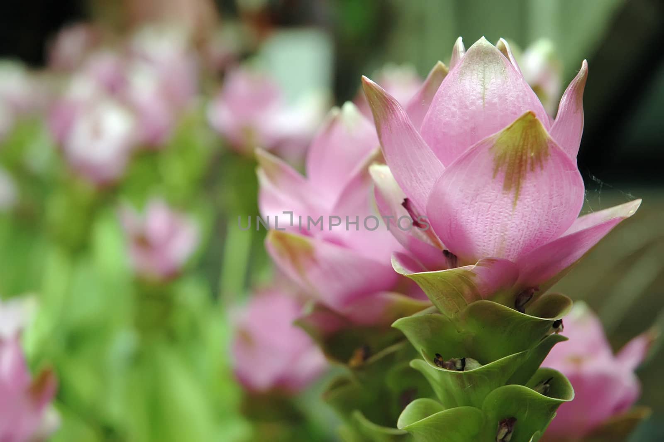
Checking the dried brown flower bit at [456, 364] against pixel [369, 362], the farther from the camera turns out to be pixel [369, 362].
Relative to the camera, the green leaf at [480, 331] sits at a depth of 9.1 in.
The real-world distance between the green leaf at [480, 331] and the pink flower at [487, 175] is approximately 1.6 in.
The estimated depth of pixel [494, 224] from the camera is 8.7 in.
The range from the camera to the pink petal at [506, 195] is 8.5 in.
